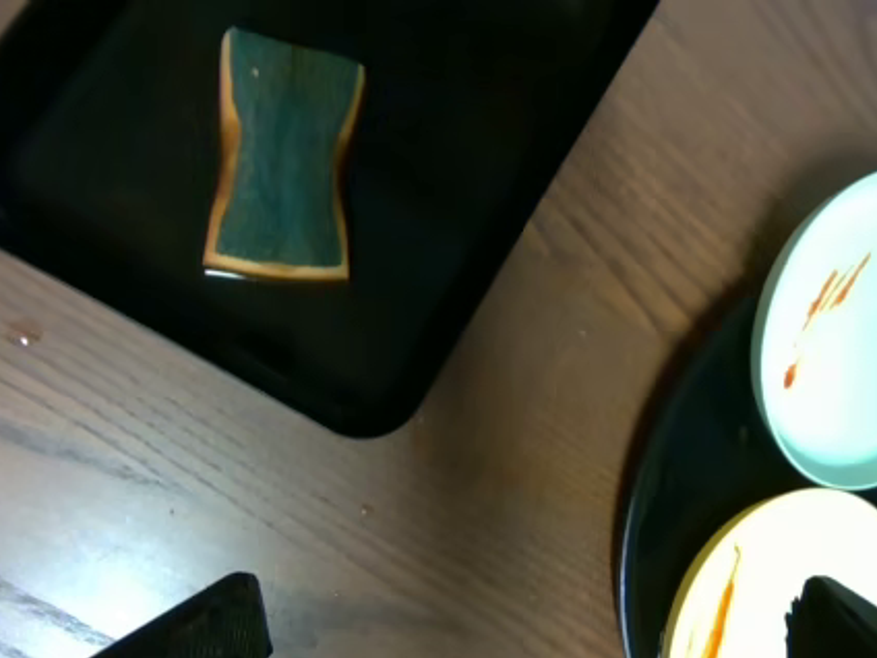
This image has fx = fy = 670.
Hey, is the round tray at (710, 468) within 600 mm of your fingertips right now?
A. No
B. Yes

B

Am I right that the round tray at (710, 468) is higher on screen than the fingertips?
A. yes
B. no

A

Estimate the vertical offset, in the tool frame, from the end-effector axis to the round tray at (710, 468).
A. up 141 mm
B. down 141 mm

B

